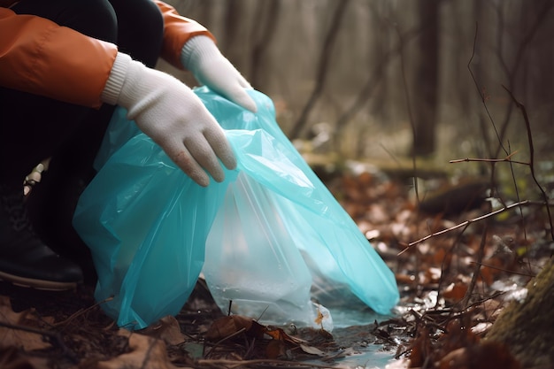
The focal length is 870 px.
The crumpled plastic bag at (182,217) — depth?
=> About 1.27 m.
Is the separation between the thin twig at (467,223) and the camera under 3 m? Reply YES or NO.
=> YES
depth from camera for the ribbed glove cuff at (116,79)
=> Maybe 1.21 m.
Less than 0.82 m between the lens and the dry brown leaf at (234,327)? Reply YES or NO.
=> NO
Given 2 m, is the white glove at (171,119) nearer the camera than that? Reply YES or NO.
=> YES
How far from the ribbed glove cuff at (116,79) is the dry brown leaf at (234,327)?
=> Around 0.39 m.
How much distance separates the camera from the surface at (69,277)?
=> I'd estimate 1.35 m.
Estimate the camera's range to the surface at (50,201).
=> 1.47 m or so.
